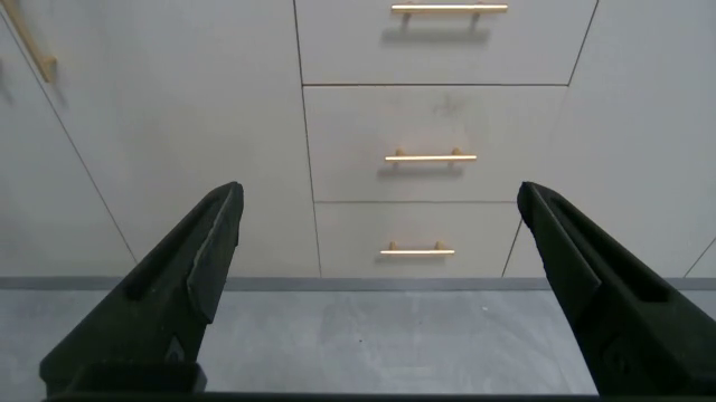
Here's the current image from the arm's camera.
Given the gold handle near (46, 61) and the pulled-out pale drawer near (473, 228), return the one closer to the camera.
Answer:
the gold handle
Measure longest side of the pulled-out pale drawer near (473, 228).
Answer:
about 38.8cm
